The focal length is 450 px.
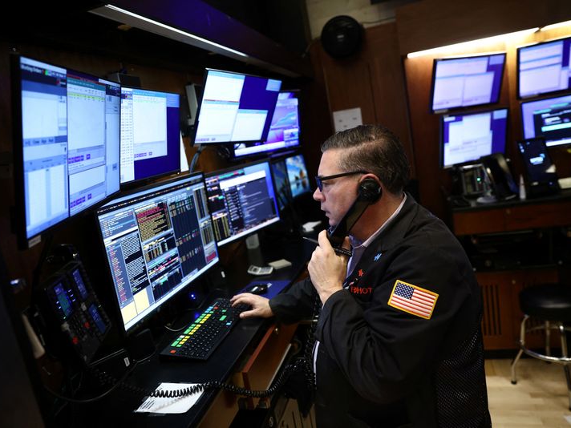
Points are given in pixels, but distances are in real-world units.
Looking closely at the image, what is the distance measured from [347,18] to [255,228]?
2.35 m

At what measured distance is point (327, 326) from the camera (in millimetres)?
1314

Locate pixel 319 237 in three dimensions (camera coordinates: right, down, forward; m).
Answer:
(0.12, 0.08, 1.59)

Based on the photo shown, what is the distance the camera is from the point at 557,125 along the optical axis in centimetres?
352

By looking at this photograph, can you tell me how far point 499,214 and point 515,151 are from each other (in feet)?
3.35

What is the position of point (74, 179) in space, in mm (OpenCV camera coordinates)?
(-547, -90, 1162)

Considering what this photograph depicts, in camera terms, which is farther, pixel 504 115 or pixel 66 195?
pixel 504 115

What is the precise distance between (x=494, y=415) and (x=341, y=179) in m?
1.91

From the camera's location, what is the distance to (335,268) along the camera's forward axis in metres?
1.45

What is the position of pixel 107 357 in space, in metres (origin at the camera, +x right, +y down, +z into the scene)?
(-0.51, 0.41, 1.29)

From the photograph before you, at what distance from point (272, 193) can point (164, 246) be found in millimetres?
1154

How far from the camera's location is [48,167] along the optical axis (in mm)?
1030

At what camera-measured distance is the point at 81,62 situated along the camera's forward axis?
1.68m

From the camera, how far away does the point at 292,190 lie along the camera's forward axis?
10.7ft

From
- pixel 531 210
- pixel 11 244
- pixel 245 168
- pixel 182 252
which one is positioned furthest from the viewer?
pixel 531 210

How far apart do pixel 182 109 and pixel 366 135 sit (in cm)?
125

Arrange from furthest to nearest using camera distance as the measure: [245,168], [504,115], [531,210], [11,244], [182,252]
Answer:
[504,115] > [531,210] > [245,168] > [182,252] > [11,244]

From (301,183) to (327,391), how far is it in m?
2.19

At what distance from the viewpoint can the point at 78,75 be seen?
1.15 meters

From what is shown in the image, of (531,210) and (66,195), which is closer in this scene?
(66,195)

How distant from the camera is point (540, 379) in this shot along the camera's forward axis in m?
2.87

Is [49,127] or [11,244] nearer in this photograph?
[49,127]

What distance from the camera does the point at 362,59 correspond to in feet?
13.3
